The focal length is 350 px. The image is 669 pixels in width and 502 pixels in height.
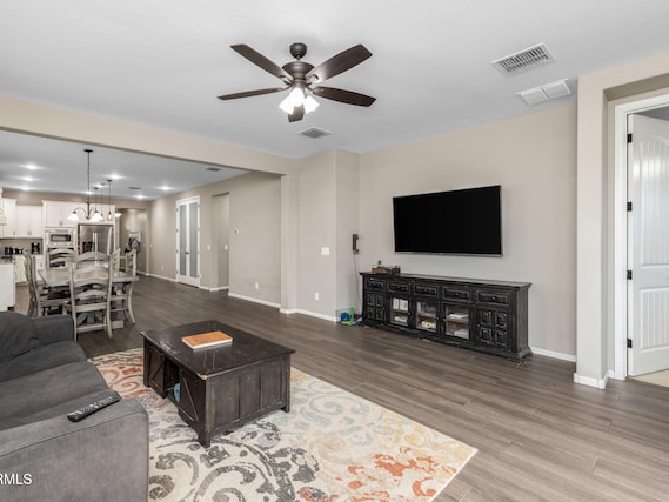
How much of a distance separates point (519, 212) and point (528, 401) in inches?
88.4

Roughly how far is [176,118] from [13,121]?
159cm

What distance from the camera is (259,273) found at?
7387mm

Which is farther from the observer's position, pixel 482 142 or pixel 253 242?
pixel 253 242

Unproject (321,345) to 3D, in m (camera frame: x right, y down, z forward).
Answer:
(-0.17, 1.19, 4.41)

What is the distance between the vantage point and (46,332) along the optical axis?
2728mm

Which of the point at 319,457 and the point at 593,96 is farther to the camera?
the point at 593,96

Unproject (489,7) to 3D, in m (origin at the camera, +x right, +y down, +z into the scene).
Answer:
(1.00, -1.58, 2.30)

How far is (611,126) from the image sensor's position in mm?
3457

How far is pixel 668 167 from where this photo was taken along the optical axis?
140 inches

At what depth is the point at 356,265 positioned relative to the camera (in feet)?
19.5

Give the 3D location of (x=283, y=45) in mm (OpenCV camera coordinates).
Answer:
(-391, -1574, 2663)

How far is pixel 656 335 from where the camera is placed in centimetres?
355

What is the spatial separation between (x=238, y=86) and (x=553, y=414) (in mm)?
3893

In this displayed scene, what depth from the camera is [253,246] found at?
757 cm

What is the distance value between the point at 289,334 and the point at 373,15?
12.6 ft

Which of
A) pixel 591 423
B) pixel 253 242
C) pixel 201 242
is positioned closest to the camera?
pixel 591 423

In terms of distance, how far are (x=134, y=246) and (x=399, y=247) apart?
424 inches

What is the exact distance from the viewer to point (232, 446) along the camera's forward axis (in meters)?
2.21

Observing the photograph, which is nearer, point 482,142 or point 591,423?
point 591,423

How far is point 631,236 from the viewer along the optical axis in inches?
135

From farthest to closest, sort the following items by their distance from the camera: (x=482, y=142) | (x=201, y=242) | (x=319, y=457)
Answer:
1. (x=201, y=242)
2. (x=482, y=142)
3. (x=319, y=457)

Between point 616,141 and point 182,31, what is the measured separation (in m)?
3.93
